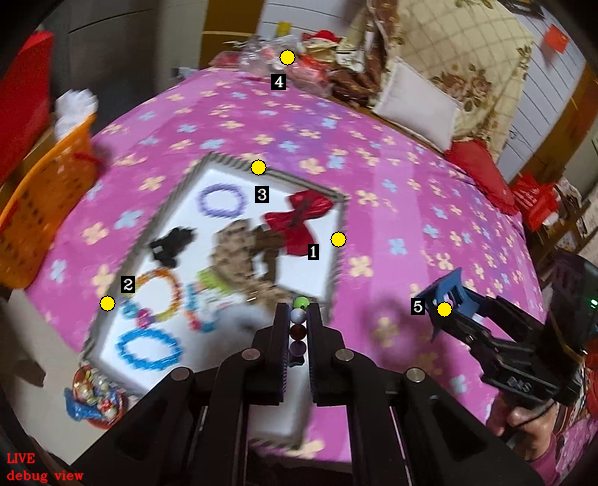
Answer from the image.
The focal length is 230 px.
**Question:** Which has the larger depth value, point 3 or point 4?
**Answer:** point 4

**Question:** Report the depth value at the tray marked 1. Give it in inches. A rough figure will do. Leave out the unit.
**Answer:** 12

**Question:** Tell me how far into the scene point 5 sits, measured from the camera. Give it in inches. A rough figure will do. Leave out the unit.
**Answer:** 6

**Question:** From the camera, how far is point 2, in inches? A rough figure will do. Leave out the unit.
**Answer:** 7

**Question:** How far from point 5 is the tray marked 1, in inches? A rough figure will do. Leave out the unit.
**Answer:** 7

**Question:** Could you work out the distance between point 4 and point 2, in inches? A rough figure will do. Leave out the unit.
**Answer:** 40

